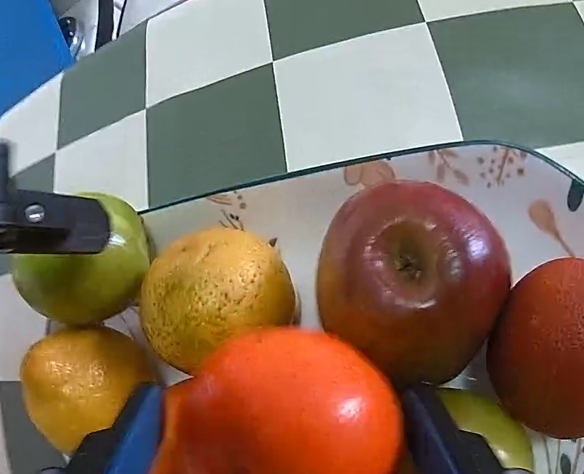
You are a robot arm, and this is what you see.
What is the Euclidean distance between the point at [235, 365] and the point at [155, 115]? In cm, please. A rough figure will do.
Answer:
18 cm
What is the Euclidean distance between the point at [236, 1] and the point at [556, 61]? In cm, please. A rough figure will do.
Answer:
17 cm
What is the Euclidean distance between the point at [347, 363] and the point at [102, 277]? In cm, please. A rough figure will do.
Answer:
10 cm
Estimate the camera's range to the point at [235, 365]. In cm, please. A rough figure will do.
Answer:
10 cm
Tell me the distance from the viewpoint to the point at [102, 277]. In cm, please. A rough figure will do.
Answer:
16 cm
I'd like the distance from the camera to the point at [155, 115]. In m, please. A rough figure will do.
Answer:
0.24 m
